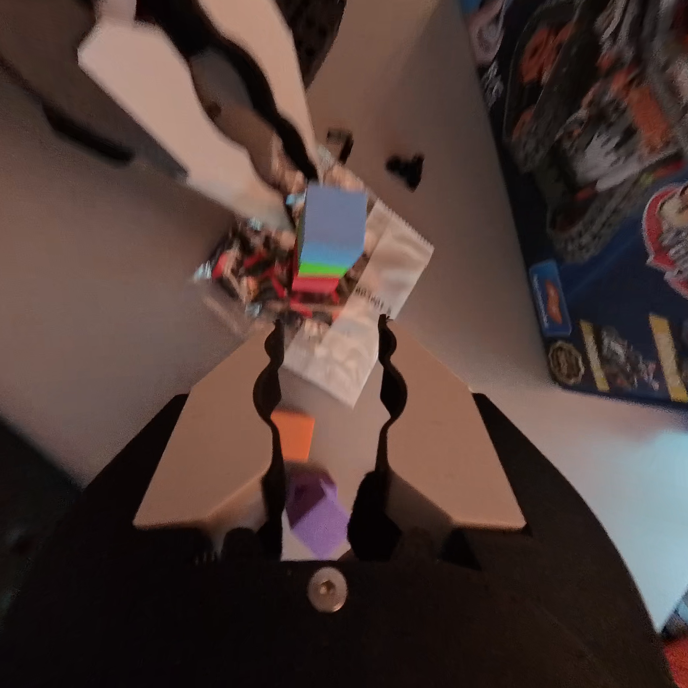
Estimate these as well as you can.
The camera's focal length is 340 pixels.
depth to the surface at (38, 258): 18.0 cm.
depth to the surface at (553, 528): 6.2 cm.
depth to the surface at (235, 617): 4.4 cm.
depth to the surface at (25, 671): 4.1 cm.
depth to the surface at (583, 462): 27.7 cm.
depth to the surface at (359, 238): 14.3 cm.
